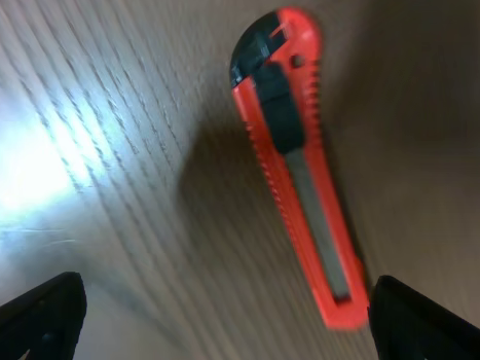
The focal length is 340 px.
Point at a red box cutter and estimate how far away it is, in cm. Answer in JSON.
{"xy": [274, 65], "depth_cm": 12.6}
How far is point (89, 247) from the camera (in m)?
0.156
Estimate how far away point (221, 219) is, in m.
0.155
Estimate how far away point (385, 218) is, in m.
0.158
